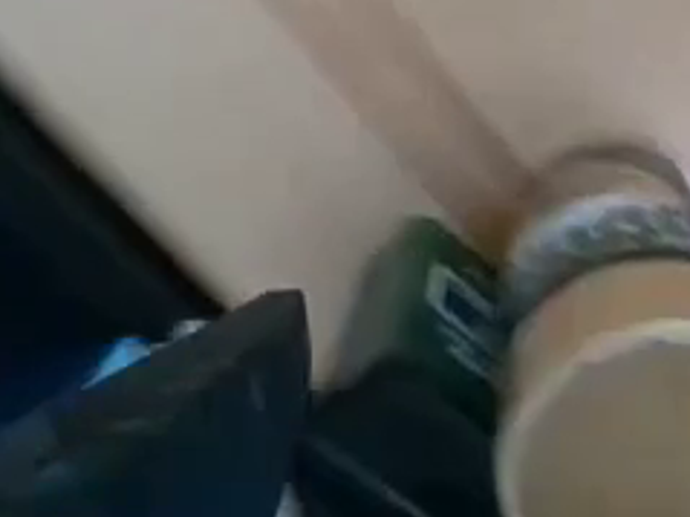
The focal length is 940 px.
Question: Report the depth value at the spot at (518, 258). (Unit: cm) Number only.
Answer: 21.4

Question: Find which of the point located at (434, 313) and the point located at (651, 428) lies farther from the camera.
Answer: point located at (434, 313)

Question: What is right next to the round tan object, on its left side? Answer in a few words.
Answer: A dark green box-like item

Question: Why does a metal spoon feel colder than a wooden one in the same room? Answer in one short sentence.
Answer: Metal conducts heat away from your hand faster than wood does.

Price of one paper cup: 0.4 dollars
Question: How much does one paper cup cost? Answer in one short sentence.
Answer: One paper cup costs 0.4 dollars.

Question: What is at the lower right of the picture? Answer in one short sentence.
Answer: It is a round, tan object with a pale rim.

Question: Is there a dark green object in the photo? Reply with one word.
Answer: Yes

